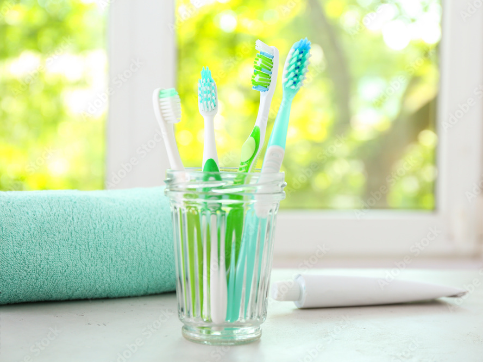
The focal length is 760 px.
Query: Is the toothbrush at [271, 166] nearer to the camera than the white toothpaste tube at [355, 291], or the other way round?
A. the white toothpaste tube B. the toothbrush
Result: B.
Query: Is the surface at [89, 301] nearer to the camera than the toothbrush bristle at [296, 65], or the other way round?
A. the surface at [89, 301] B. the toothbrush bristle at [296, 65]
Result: B.
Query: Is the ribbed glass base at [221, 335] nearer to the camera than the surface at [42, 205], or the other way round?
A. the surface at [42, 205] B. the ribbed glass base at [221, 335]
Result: B.
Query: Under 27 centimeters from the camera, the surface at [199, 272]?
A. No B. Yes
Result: A.
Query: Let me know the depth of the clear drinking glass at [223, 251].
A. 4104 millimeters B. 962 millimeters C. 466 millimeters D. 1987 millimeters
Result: C.
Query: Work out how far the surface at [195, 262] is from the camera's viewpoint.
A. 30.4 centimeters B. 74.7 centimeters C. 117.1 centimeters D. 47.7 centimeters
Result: D.
